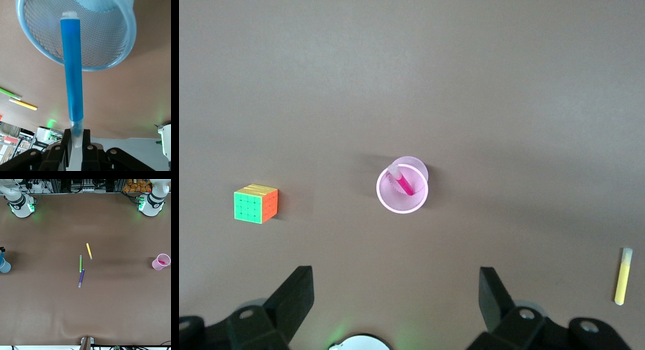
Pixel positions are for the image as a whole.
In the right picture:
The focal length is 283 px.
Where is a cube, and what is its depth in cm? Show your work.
Position in the image: (255, 203)
Edges: (255, 184), (255, 223)
Apparent size = 223 − 184 = 39 px
Real size ≈ 8.5 cm
Distance = focal length × real size / apparent size = 283 × 8.5 / 39 = 61.7 cm
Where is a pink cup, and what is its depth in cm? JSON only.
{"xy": [391, 203], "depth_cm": 51.8}
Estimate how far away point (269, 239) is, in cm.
64.7
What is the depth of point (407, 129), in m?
0.560
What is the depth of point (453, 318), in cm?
65.3
